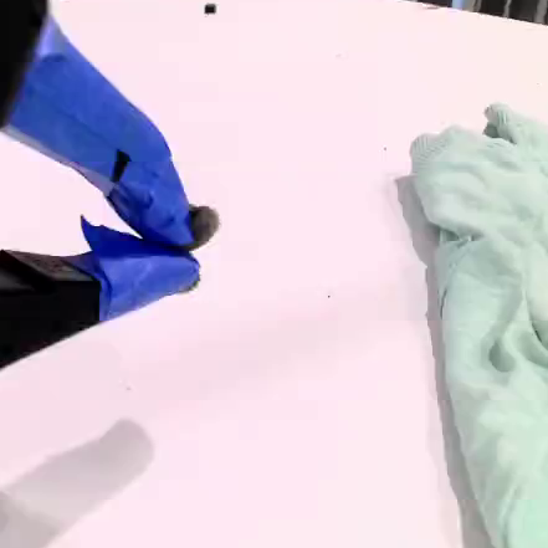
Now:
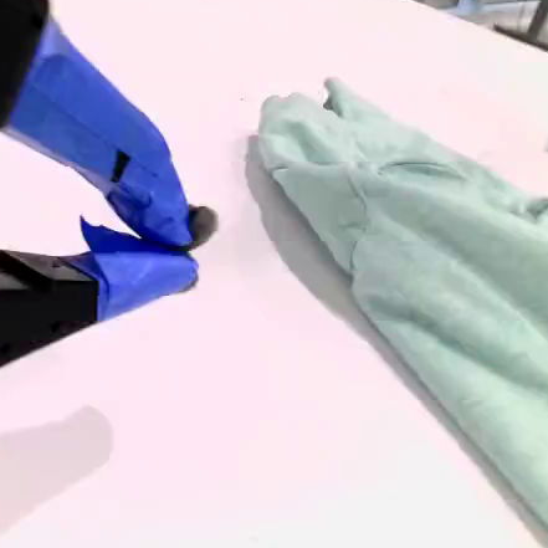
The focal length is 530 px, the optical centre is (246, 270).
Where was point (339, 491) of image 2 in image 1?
out of view
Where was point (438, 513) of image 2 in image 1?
out of view
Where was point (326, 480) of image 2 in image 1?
out of view
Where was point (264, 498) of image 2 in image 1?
out of view
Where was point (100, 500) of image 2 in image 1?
out of view
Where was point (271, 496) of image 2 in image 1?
out of view
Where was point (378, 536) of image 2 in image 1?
out of view
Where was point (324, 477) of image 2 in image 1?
out of view
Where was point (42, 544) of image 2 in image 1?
out of view
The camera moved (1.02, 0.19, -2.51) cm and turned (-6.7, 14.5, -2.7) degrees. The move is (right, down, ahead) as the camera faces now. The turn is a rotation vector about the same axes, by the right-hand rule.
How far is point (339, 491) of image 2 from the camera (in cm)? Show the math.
Match in image 1: out of view, so can't triangulate
Depth by eye ≈ 14.1 cm
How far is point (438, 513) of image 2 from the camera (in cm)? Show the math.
Match in image 1: out of view, so can't triangulate
Depth by eye ≈ 14.0 cm
